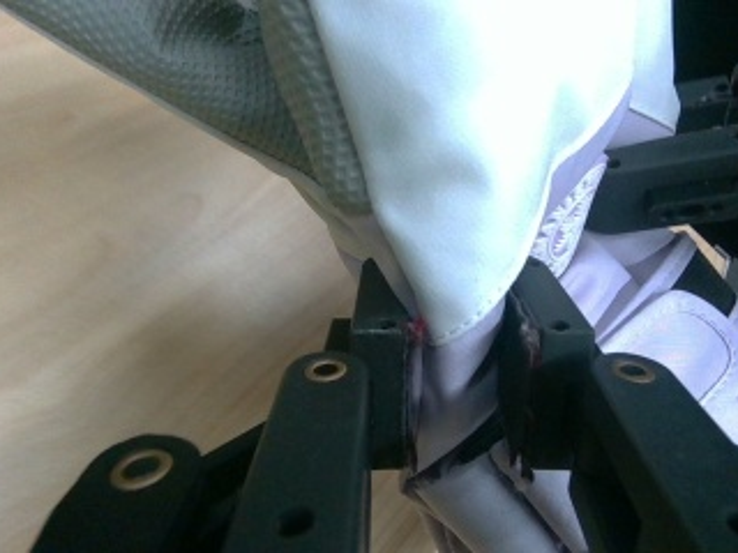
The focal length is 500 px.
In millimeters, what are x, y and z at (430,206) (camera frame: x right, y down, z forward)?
(9, -11, 76)

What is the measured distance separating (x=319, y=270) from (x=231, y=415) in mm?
76

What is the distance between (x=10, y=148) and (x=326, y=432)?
0.223 metres

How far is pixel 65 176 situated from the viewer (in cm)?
21.8

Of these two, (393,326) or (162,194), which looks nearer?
(393,326)

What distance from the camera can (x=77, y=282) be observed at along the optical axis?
0.200 meters

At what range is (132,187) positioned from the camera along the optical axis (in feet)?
0.742

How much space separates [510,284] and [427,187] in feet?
0.078

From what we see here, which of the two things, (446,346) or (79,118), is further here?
(79,118)

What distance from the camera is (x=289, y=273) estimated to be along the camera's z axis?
23.1cm

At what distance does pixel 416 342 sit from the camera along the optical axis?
0.083 meters

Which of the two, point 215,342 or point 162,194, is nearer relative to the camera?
point 215,342

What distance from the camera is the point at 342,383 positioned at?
2.79 inches

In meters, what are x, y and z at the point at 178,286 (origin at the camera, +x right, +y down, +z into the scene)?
(-0.078, 0.004, 0.212)

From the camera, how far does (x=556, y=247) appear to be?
0.113m

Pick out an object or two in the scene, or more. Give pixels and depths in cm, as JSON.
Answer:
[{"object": "fabric", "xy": [469, 148], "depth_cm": 7.2}]

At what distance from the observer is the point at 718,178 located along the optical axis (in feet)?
0.305

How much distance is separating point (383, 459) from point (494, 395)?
2.6 centimetres
